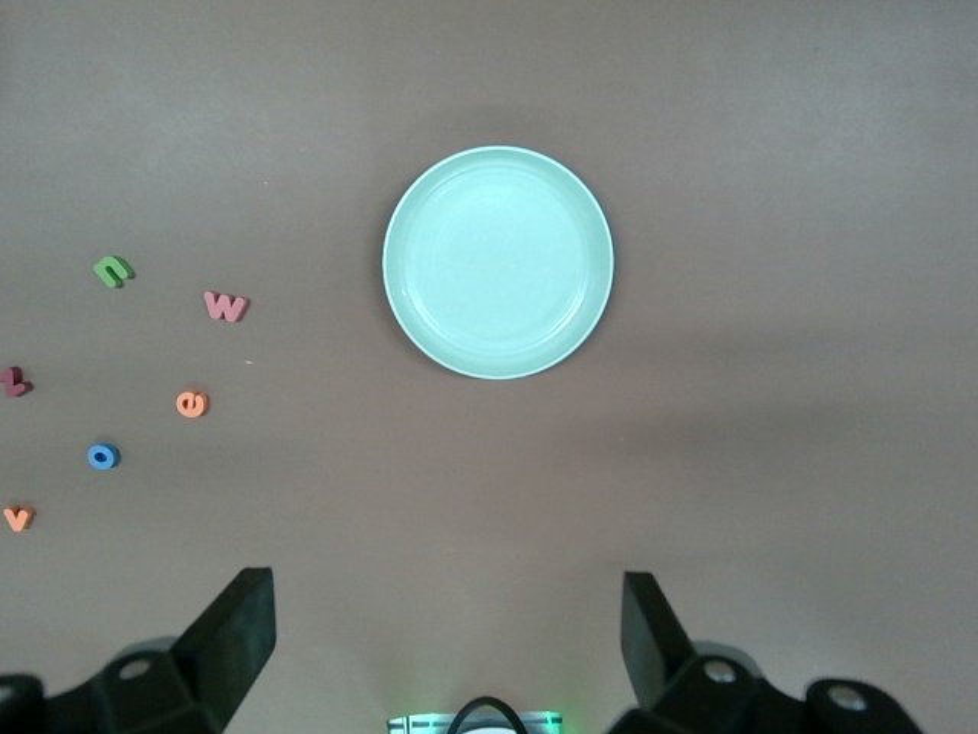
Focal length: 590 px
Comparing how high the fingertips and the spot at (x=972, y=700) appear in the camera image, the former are higher.
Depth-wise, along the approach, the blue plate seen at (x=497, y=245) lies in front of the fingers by 15 in.
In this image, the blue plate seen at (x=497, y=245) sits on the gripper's right.
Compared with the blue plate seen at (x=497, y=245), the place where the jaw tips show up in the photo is lower.
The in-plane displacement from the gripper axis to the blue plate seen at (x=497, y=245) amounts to 1 in to the right and 5 in up.
